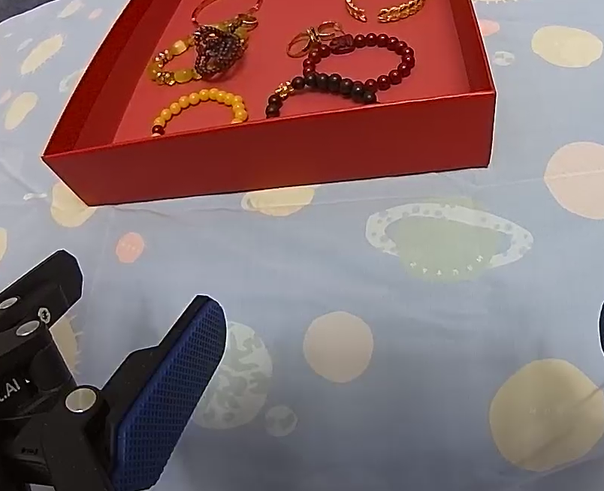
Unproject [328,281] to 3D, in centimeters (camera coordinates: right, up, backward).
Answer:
(1.2, -1.6, -20.8)

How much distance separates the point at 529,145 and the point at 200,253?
6.93 inches

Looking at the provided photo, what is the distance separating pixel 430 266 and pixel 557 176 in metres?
0.08

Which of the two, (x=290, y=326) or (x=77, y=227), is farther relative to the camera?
(x=77, y=227)

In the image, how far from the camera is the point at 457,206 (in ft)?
0.68

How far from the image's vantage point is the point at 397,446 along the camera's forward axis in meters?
0.17

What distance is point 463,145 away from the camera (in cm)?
19.8

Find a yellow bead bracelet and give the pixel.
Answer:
(201, 106)

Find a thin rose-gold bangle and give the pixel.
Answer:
[226,1]

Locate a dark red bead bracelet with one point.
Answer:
[351,76]

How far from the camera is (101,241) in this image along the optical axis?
258 millimetres

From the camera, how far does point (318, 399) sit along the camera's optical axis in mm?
184

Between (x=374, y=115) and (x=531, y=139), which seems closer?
(x=374, y=115)

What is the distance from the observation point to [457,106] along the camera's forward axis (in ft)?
0.58

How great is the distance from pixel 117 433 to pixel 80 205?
0.24 metres

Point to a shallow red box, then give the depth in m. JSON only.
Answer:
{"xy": [276, 158], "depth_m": 0.218}

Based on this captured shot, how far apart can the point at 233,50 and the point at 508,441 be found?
0.28 m

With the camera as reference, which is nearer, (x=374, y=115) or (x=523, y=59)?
(x=374, y=115)

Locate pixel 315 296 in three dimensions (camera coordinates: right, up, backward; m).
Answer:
(0.005, -0.022, -0.207)

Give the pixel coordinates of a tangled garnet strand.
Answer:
(215, 49)

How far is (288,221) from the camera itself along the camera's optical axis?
0.23 meters

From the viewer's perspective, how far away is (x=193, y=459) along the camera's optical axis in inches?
7.28
